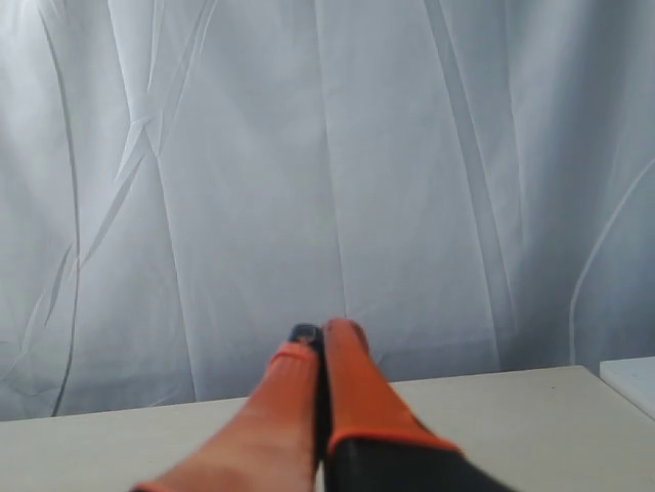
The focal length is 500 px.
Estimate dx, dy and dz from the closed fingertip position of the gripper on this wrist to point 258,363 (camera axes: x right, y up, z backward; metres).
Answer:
(-0.103, -0.179, -0.651)

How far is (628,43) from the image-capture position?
2.234 ft

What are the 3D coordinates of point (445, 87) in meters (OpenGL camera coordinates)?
(0.164, 0.189, -0.697)

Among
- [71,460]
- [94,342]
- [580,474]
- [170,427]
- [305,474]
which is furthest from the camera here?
[94,342]

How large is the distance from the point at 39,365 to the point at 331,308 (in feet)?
1.487

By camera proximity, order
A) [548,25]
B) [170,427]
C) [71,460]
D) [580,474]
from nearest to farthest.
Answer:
[580,474]
[71,460]
[170,427]
[548,25]

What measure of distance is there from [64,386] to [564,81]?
0.854 metres

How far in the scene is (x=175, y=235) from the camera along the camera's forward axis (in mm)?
740

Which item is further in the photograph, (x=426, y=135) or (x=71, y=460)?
(x=426, y=135)

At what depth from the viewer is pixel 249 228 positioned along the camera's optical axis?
29.05 inches

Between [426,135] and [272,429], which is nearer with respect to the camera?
[272,429]

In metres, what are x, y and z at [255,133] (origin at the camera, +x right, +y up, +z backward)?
(-0.100, 0.129, -0.711)

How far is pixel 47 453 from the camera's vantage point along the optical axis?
605 millimetres

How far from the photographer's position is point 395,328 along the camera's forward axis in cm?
76.4

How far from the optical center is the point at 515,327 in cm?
76.3

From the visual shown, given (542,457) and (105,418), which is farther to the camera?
(105,418)

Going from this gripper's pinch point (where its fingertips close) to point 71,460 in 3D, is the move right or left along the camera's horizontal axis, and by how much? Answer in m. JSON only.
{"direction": "left", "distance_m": 0.293}

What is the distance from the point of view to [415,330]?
76.4 cm

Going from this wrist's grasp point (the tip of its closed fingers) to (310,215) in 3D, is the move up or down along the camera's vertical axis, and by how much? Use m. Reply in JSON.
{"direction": "up", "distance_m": 0.046}

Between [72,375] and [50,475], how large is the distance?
0.779 ft

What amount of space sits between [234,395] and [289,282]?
197 mm

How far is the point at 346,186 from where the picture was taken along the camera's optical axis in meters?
0.726

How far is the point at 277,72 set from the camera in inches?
27.24

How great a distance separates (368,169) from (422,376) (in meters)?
0.327

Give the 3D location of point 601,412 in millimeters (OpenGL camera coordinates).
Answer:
(316, -215, -586)

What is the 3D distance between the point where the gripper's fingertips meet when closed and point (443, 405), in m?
0.562

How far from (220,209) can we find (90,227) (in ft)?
0.627
